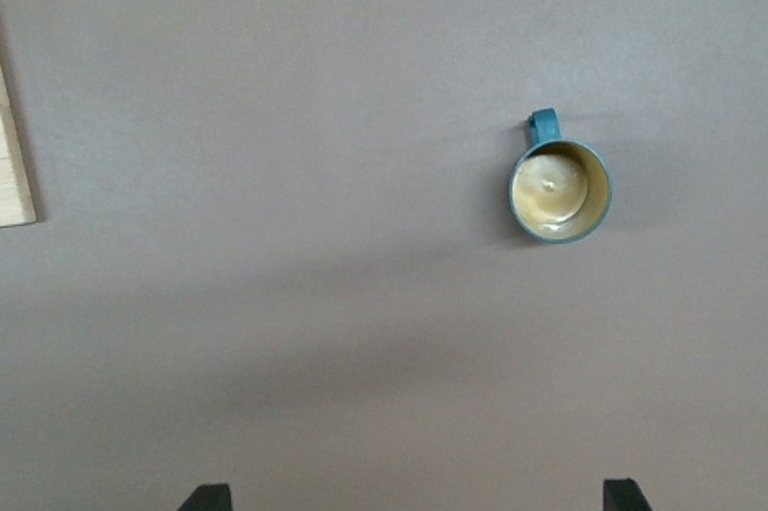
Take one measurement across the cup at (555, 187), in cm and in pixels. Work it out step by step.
Actual size ≈ 9.2 cm
Edges: (524, 155), (595, 227)
Size in the image = √((595 − 524)² + (227 − 155)²) = 101 px
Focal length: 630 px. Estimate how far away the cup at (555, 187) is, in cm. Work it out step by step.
Distance = focal length × actual size / size in the image = 630 × 9.2 / 101 = 57.4 cm
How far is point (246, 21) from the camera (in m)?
0.576
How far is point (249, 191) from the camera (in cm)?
60.2
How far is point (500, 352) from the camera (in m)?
0.615
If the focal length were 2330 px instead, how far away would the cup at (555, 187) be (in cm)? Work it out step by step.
Distance = focal length × actual size / size in the image = 2330 × 9.2 / 101 = 212.2 cm
